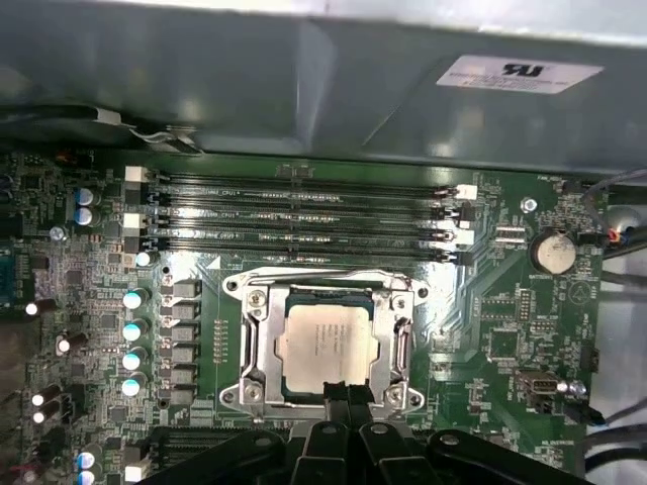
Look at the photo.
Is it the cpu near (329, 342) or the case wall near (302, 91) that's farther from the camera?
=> The cpu
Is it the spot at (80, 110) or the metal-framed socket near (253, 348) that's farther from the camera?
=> The metal-framed socket near (253, 348)
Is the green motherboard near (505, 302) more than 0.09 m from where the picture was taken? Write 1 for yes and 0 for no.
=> 1
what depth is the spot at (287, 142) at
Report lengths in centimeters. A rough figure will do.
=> 18 cm
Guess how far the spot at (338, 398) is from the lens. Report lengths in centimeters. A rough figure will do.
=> 15 cm
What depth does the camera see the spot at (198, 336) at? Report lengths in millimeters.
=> 198 mm
